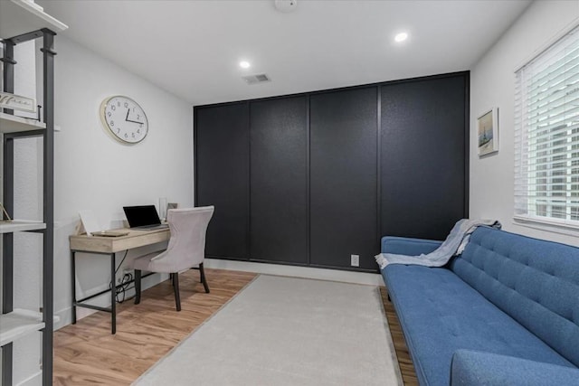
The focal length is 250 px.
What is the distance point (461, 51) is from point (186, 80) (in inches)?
113

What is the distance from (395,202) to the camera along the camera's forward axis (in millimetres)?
3010

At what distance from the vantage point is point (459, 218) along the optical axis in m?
2.81

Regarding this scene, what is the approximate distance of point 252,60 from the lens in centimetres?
252

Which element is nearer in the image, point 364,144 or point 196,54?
point 196,54

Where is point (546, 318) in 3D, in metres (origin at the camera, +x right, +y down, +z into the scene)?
(1.20, 0.59, 1.19)

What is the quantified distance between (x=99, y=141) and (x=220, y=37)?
5.02 ft

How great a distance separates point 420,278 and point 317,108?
228 cm

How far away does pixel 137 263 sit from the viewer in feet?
8.17

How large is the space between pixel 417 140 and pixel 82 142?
3.41m

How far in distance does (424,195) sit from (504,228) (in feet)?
2.99

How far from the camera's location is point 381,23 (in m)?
1.95

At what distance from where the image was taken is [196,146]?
384 centimetres

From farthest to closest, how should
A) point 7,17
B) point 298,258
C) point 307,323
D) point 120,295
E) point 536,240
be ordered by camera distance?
point 298,258 > point 120,295 > point 307,323 > point 536,240 > point 7,17

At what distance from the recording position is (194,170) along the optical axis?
12.6ft

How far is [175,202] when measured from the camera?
345 cm

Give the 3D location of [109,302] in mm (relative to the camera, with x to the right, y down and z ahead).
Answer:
(-1805, 1100, 2557)

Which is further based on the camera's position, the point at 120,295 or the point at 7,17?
the point at 120,295

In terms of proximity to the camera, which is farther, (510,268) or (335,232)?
(335,232)

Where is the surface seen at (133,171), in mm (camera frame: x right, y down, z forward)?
(-1730, -241, 2820)

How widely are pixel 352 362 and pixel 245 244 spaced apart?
220cm

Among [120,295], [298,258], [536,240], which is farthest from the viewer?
[298,258]

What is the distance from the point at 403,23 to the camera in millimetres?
1948
